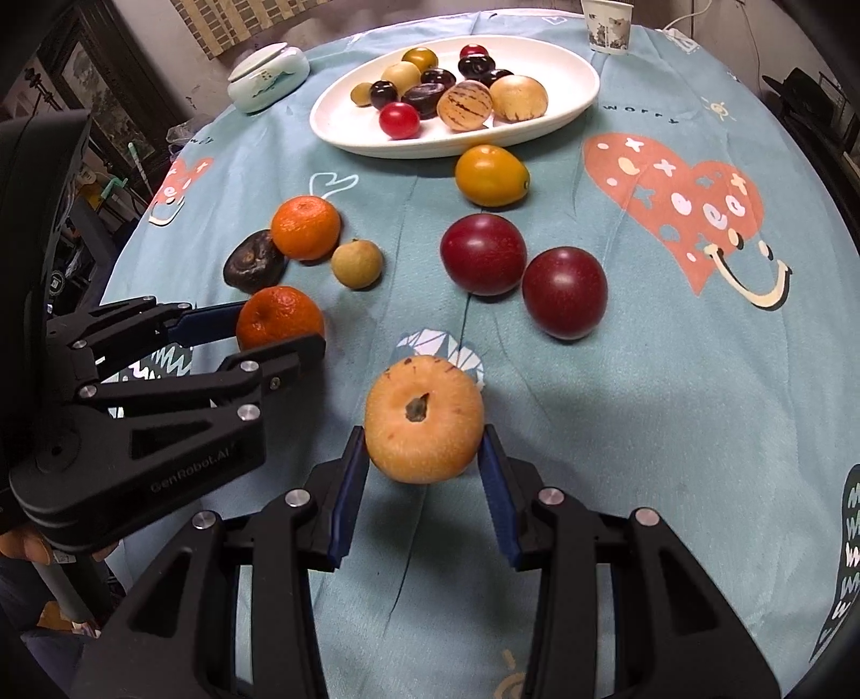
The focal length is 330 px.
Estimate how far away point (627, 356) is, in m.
0.135
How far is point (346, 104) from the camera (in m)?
0.257
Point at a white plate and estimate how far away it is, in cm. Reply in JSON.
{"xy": [350, 127], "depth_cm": 24.3}
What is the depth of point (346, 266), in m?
0.168
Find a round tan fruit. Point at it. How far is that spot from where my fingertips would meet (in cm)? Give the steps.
Where the fingertips would meet: pixel (428, 442), depth ≈ 12.9 cm
Round tan fruit: pixel (422, 408), depth ≈ 10.8 cm
Ahead = object depth − fingertip depth = 10.8 − 12.9 = -2.1 cm
Right of the fingertips ≈ -0.2 cm
Down from the fingertips ≈ -1.8 cm
Straight-line distance = √(ahead² + right² + down²) = √((-2.1)² + (-0.2)² + (-1.8)²) = 2.8 cm
